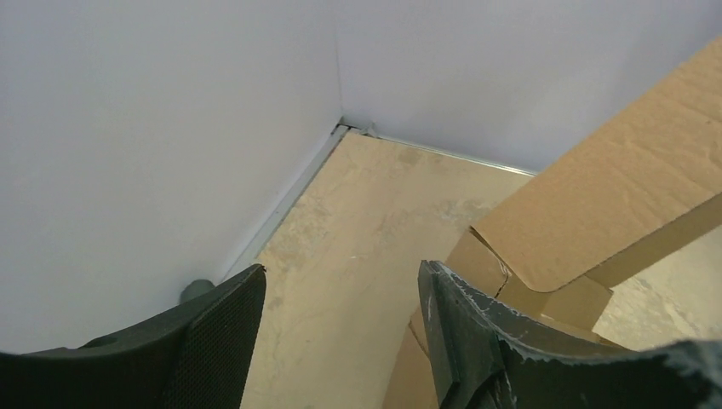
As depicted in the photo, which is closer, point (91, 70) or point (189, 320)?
point (189, 320)

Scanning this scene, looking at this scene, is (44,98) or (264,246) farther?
(264,246)

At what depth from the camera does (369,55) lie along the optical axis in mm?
709

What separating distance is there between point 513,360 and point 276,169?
0.61 metres

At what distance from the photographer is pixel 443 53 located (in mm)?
647

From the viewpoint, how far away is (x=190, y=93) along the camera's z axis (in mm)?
433

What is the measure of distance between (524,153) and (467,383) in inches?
28.03

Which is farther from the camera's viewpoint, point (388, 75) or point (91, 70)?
point (388, 75)

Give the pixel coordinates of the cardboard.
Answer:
(613, 196)

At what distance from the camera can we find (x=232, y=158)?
530 mm

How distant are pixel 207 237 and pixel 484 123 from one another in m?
0.54

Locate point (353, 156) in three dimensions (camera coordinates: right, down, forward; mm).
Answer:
(-26, -103, 737)

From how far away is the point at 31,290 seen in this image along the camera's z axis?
32.8 cm

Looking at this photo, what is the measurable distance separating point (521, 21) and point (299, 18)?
0.35 m

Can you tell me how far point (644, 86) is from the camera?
1.833ft

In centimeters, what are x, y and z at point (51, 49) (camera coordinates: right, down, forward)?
(-26.0, -13.0, 29.9)

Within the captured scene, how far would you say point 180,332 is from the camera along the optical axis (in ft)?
0.26

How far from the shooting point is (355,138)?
776 millimetres
